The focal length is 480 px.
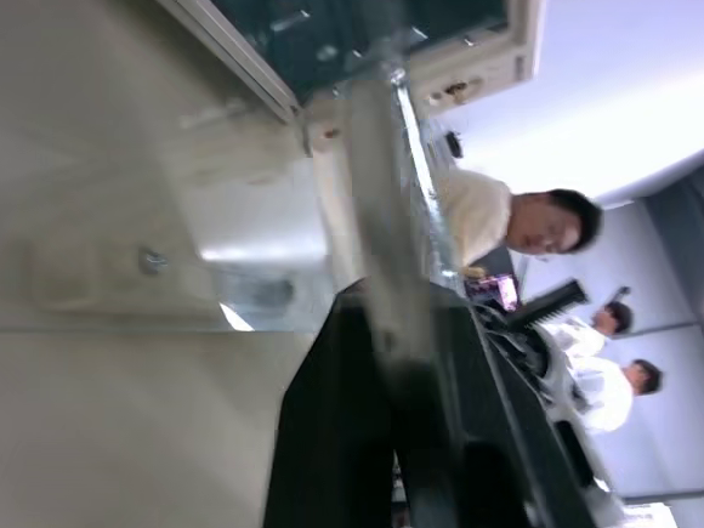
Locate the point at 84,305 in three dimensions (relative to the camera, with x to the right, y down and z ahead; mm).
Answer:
(-81, 13, 145)

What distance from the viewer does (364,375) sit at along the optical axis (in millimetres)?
64

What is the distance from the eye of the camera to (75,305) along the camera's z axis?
0.142 m

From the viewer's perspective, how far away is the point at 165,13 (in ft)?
0.692

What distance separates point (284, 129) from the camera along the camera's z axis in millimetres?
310

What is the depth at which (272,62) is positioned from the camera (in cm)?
30.5

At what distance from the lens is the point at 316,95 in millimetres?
327

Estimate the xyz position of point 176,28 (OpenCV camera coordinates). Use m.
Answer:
(-0.080, -0.107, 0.214)

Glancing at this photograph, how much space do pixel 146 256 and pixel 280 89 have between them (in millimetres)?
171

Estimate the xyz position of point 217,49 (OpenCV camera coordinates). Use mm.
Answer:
(-68, -109, 239)

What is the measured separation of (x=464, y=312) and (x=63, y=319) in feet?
0.405

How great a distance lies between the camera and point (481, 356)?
6.3 centimetres

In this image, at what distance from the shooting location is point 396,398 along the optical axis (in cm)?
6.4

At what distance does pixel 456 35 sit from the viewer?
0.978 feet
